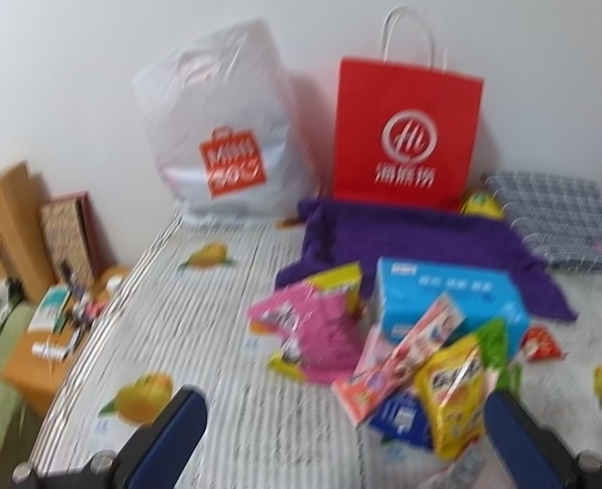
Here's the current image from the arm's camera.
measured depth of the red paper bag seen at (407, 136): 48 centimetres.
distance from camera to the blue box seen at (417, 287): 30 centimetres.
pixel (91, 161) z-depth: 64 centimetres.
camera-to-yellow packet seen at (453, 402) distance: 20 centimetres.
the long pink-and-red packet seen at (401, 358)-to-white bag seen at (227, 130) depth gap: 22 centimetres.
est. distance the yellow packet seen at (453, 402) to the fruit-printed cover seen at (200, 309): 28 centimetres.
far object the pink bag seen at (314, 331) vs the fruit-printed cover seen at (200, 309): The fruit-printed cover.
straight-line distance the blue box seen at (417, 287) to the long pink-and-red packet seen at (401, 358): 9 centimetres.
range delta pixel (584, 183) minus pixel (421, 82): 11 centimetres.
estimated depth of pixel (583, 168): 56 centimetres.
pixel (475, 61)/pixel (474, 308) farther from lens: Pixel (475, 61).
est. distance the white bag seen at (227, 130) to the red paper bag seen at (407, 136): 27 centimetres.
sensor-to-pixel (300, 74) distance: 54 centimetres.
